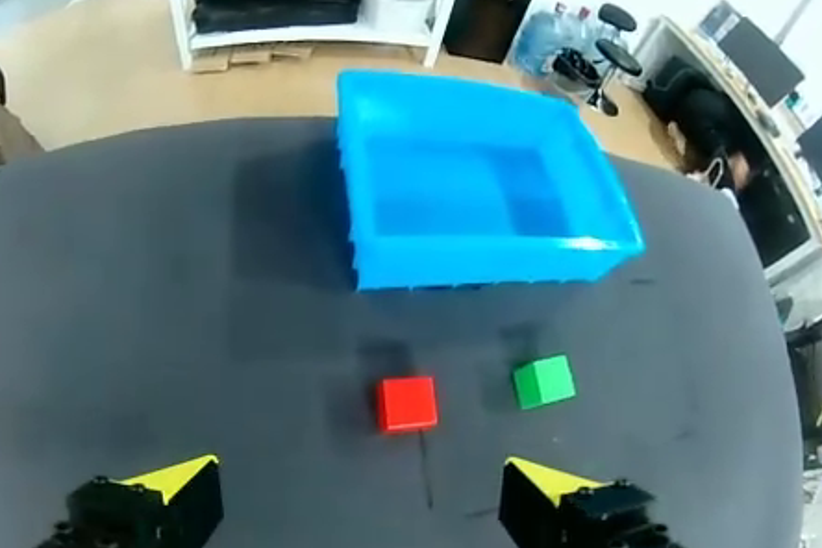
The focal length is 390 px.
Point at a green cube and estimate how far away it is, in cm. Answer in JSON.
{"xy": [547, 378], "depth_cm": 23.6}
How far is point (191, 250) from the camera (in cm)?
26.7
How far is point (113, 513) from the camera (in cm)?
6.4
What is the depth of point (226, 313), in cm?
25.3
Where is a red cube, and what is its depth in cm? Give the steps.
Pixel: (406, 397)
Edge pixels: (378, 407), (435, 402)
Size in the image = sqrt((435 - 378)^2 + (407 - 402)^2) = 57 px
True size: about 3.4 cm
Distance = focal length * true size / size in the image = 390 * 3.4 / 57 = 23.3 cm
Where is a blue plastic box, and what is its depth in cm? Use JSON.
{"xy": [480, 184], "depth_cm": 31.9}
